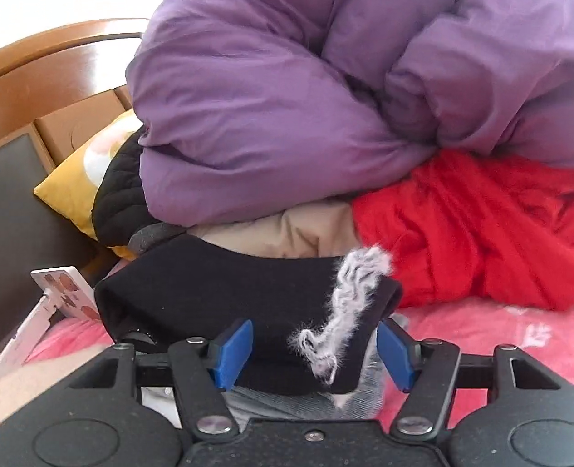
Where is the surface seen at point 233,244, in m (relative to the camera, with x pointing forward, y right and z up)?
(0.399, -0.064, -0.013)

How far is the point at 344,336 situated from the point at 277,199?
0.221 meters

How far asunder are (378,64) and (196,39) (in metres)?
0.233

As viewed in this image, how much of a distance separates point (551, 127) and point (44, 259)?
0.789 m

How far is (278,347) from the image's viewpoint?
0.562 feet

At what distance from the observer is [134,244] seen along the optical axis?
1.588ft

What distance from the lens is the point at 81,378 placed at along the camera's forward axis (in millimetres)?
74

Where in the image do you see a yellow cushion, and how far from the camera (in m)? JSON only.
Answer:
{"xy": [69, 186], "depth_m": 0.545}

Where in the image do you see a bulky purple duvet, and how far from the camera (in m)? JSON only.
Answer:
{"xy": [314, 91], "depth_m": 0.349}

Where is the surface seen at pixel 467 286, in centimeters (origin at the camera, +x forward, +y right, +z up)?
(31.5, 18.8, -5.4)

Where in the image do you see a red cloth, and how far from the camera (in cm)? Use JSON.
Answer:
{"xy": [495, 227], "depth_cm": 31.3}

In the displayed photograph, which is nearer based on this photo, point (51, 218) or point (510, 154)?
point (510, 154)

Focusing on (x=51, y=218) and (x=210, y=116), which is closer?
(x=210, y=116)

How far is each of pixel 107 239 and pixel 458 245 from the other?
541mm

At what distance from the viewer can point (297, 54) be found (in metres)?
0.365

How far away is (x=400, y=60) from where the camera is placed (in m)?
0.369

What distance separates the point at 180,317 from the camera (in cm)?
21.5

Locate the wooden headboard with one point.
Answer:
[19, 72]

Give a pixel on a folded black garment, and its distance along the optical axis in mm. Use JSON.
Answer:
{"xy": [223, 290], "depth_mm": 225}

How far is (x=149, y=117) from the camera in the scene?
1.215 feet

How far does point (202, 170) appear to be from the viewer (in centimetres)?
36.6
